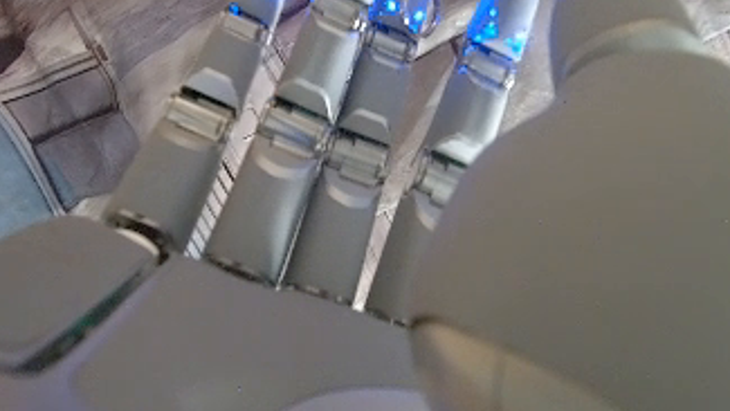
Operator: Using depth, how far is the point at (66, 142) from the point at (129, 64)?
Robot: about 15.0 centimetres
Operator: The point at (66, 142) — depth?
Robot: about 63.4 centimetres
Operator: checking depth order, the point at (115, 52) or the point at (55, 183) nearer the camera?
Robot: the point at (115, 52)
